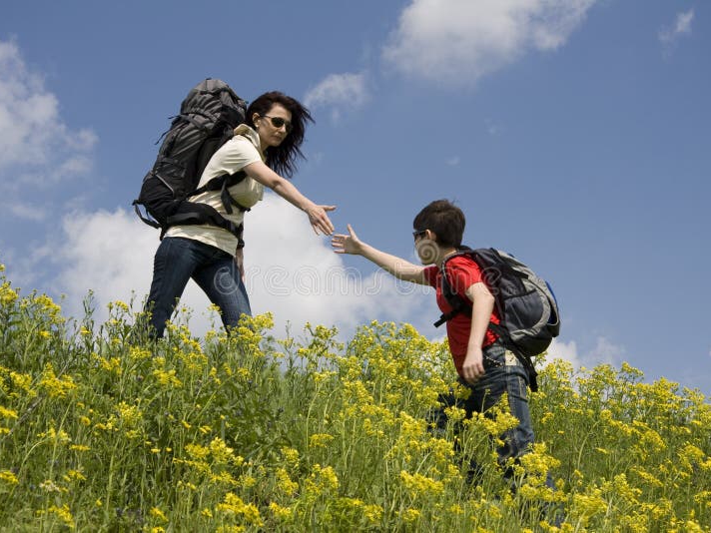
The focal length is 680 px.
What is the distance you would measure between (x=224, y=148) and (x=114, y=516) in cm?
292

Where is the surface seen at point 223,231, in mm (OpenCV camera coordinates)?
(-1032, -277, 5311)

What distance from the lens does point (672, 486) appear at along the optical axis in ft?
19.4

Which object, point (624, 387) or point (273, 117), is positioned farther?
point (624, 387)

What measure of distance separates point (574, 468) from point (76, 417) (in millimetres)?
4215

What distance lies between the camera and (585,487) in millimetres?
5495

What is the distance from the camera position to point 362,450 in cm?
386

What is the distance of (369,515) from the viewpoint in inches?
118

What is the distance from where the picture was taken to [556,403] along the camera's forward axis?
697 centimetres

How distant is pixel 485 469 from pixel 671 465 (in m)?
2.66

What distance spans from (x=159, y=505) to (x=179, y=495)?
101mm

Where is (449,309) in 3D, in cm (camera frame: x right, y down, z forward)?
(67, 31, 477)

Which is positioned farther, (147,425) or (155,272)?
(155,272)

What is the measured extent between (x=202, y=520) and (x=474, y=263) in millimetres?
2578

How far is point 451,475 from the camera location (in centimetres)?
367

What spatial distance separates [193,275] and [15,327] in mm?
1340

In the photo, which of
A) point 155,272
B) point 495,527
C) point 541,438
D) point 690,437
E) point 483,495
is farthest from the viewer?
point 690,437

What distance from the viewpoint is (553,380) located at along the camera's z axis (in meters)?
7.48

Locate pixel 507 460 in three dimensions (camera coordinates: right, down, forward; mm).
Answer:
(969, 1236, 4304)

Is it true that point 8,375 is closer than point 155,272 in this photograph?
Yes

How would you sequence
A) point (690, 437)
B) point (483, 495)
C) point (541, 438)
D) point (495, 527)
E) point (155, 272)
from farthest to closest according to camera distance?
point (690, 437) → point (541, 438) → point (155, 272) → point (483, 495) → point (495, 527)

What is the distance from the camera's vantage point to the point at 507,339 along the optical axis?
4.64 metres

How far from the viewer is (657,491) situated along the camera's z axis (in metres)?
5.96
